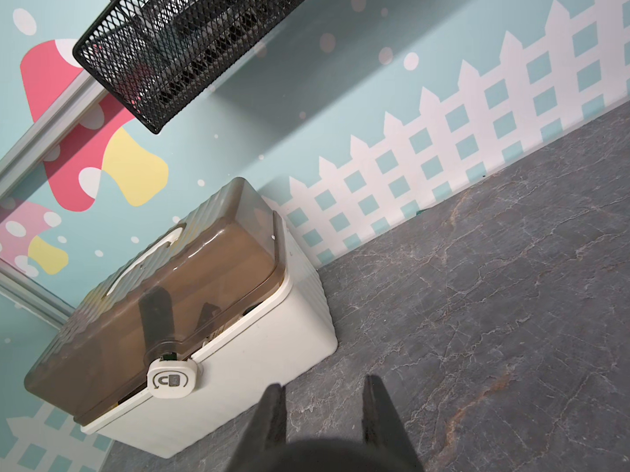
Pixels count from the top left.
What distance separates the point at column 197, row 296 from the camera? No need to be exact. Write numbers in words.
thirty-two centimetres
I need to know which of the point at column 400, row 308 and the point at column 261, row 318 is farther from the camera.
the point at column 400, row 308
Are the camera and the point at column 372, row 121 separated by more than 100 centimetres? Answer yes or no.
no
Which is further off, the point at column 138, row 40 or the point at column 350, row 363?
the point at column 350, row 363
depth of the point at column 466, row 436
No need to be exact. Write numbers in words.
twenty-six centimetres
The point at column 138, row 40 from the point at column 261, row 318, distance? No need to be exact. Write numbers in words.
twenty-seven centimetres
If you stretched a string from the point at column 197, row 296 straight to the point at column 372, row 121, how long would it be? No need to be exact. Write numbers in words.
thirty-five centimetres
